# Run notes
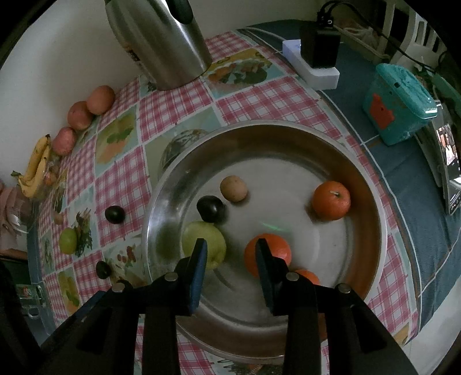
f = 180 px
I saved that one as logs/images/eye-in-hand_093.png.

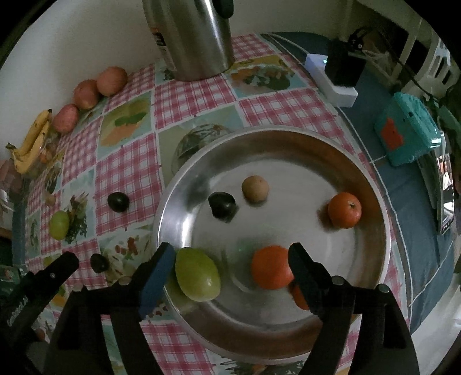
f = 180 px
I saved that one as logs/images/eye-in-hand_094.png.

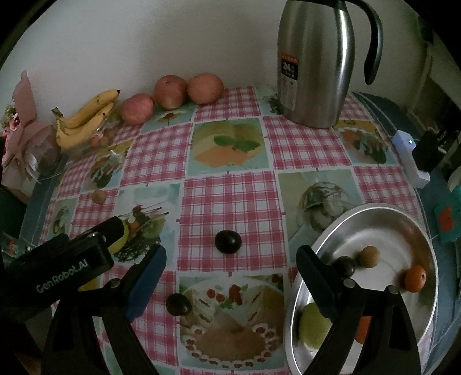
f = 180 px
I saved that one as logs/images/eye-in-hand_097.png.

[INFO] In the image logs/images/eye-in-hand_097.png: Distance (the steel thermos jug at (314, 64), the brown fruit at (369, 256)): 252 millimeters
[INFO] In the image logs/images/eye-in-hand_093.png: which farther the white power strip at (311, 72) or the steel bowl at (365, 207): The white power strip
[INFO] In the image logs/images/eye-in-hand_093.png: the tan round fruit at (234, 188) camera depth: 163 millimeters
